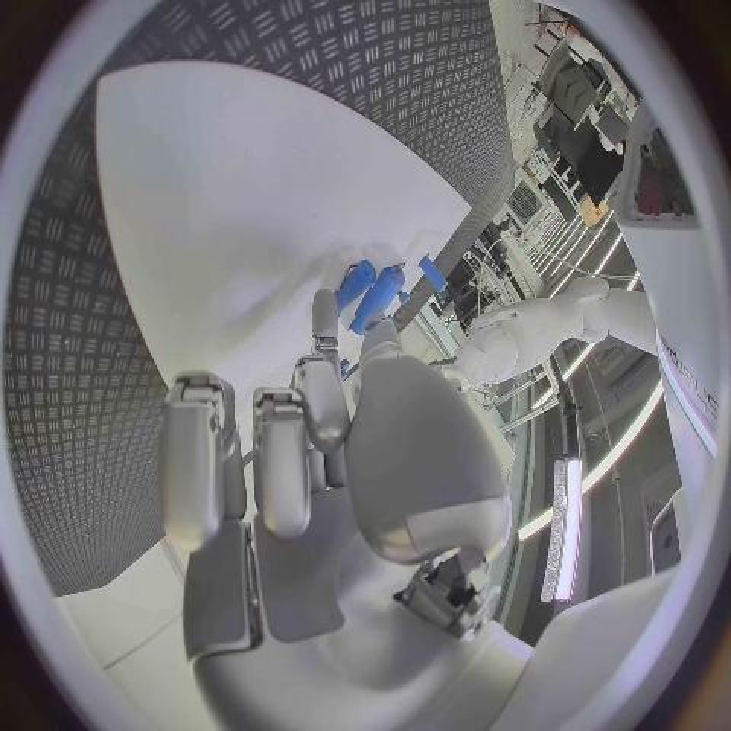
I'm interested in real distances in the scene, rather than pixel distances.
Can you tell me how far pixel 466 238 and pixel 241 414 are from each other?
1.746ft

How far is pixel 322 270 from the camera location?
13.9 cm

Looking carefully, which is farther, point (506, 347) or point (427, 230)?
point (506, 347)

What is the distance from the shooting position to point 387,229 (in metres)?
0.160

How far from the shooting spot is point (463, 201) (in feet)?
0.784

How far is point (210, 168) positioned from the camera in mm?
47

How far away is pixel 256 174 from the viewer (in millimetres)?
62

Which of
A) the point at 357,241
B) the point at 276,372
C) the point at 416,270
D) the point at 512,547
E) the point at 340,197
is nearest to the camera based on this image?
the point at 340,197

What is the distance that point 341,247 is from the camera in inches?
5.41

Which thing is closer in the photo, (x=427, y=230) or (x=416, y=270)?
(x=427, y=230)

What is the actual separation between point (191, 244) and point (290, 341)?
121mm

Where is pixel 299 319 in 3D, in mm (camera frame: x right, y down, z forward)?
(-49, -30, 164)

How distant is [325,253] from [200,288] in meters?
0.080

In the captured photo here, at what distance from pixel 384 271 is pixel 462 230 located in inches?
11.64

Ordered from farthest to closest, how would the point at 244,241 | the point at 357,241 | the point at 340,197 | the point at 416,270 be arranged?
the point at 416,270 > the point at 357,241 > the point at 340,197 > the point at 244,241

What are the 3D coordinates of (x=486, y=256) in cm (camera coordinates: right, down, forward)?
(50.9, -34.6, 68.2)

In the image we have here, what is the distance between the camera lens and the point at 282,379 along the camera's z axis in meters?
0.225

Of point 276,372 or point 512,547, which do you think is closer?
point 276,372

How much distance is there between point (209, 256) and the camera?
2.78 inches

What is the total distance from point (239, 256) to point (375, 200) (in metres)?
0.093

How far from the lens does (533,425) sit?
2080mm

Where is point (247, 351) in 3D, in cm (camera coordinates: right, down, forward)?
(-8.3, -0.8, 14.0)

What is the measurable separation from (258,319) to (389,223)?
4.73 inches
